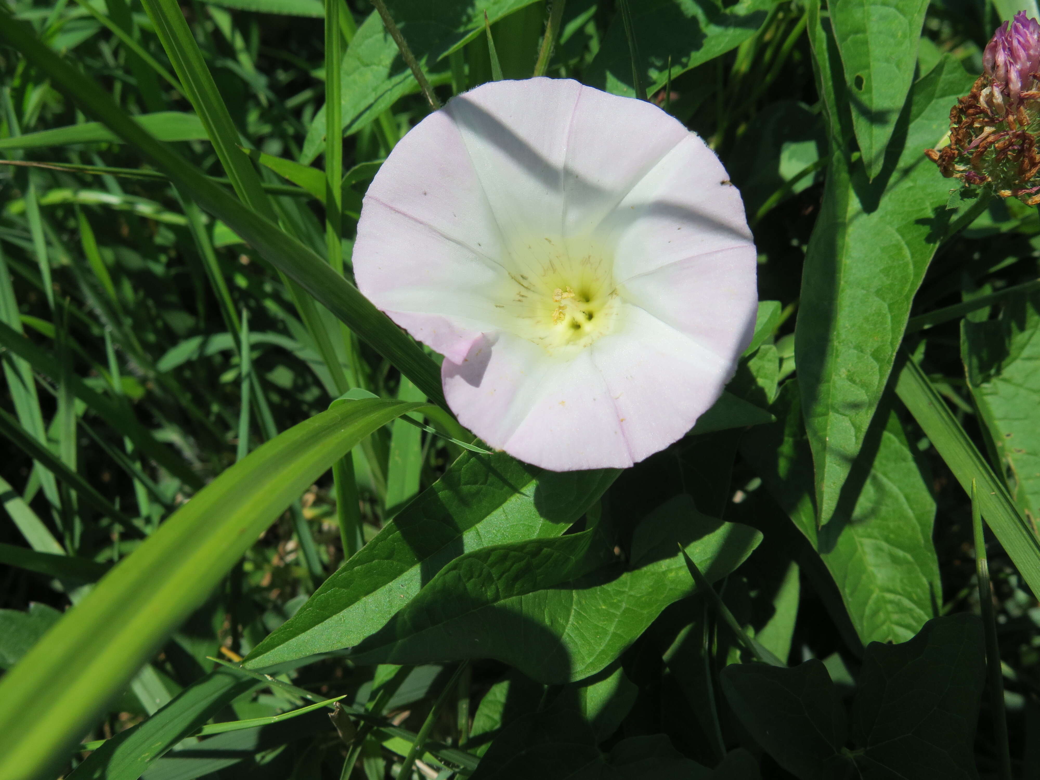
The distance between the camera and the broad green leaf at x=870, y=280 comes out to 126 mm.
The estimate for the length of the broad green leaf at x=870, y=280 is 66 mm.
